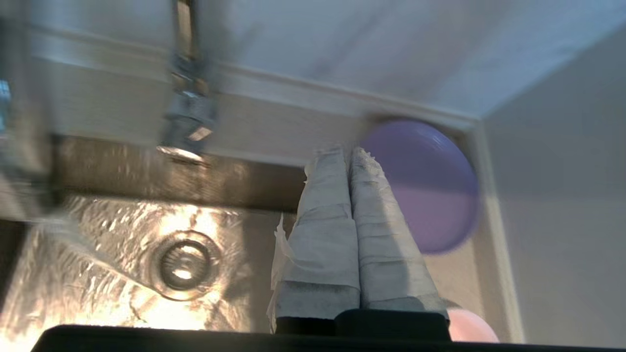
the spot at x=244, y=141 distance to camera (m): 0.419
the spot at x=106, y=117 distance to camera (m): 0.366
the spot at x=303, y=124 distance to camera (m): 0.453
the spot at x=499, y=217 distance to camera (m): 0.465
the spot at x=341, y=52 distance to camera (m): 0.375
